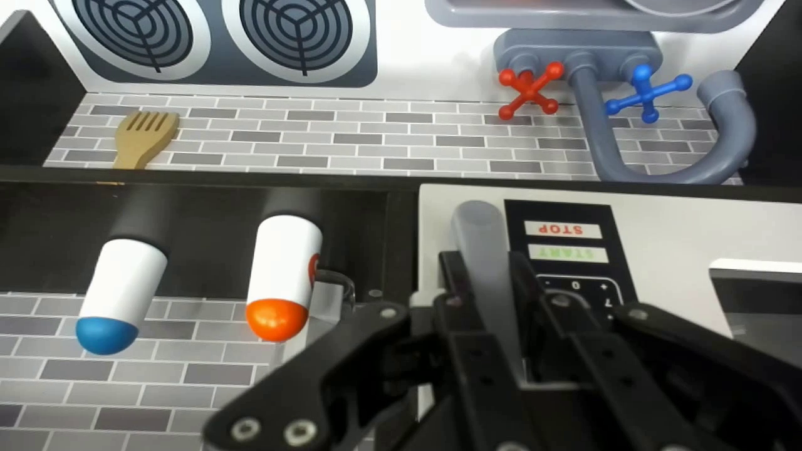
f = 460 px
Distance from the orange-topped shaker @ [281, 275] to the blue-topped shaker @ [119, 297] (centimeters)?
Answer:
About 8.9 centimeters, straight-line.
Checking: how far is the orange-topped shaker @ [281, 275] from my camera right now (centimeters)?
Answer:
It's 21.3 centimeters away.
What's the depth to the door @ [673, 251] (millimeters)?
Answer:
Estimated at 197 millimeters.
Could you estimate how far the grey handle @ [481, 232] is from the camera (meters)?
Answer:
The depth is 0.171 meters.
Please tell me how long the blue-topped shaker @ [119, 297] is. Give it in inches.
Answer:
Looks like 2.4 inches.
